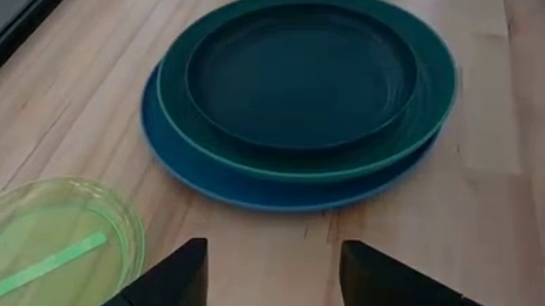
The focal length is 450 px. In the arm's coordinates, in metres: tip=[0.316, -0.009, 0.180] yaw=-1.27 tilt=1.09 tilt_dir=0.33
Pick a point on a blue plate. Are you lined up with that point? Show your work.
Blue plate: at (209, 172)
Where the gripper would land, going straight down: below the picture
Gap right in the picture ≈ -0.045 m
Gap up in the picture ≈ 0.188 m
Picture right, in the arm's axes = (cos(yaw), sin(yaw)) = (cos(-1.27), sin(-1.27)) = (0.296, -0.955)
Picture up, in the arm's axes = (-sin(yaw), cos(yaw)) = (0.955, 0.296)
Move = gap right · picture right + gap up · picture up = -0.045 · (0.296, -0.955) + 0.188 · (0.955, 0.296) = (0.166, 0.099) m
Target = tip + move = (0.316, -0.009) + (0.166, 0.099) = (0.482, 0.090) m
Distance to move = √(0.166² + 0.099²) = 0.193 m
Lined up (within 0.02 m)? 0.193 ≥ 0.02, so no
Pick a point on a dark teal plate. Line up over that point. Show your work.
Dark teal plate: at (300, 69)
Where the gripper would land, going straight down: below the picture
Gap right in the picture ≈ 0.036 m
Gap up in the picture ≈ 0.303 m
Picture right, in the arm's axes = (cos(yaw), sin(yaw)) = (cos(-1.27), sin(-1.27)) = (0.296, -0.955)
Picture up, in the arm's axes = (-sin(yaw), cos(yaw)) = (0.955, 0.296)
Move = gap right · picture right + gap up · picture up = 0.036 · (0.296, -0.955) + 0.303 · (0.955, 0.296) = (0.300, 0.055) m
Target = tip + move = (0.316, -0.009) + (0.300, 0.055) = (0.616, 0.046) m
Distance to move = √(0.300² + 0.055²) = 0.305 m
Lined up before the move (within 0.02 m)? 0.305 ≥ 0.02, so no
